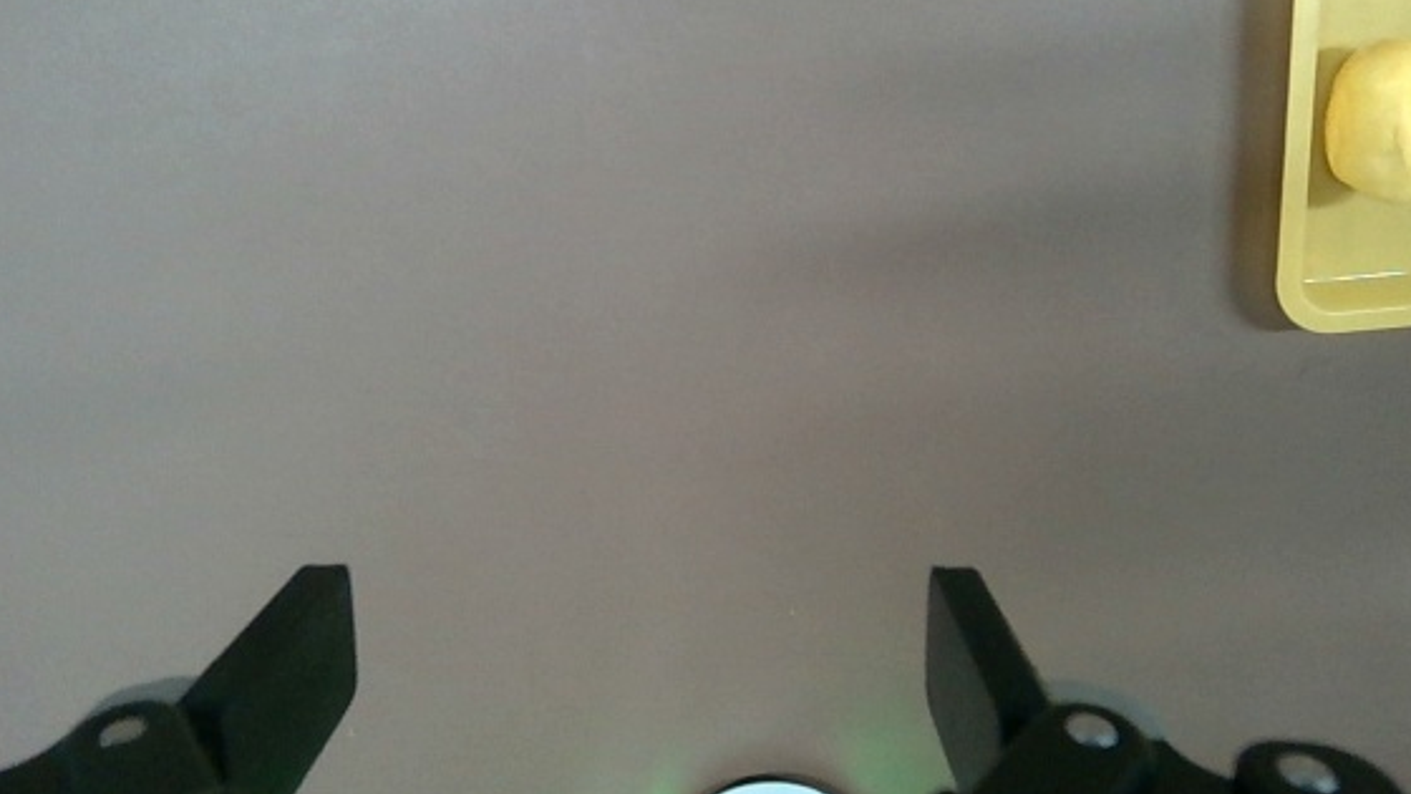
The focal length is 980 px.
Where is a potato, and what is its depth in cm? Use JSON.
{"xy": [1392, 117], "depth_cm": 53.0}
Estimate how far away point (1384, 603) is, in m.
0.651
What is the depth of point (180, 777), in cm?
9.6
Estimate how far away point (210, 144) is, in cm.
59.0
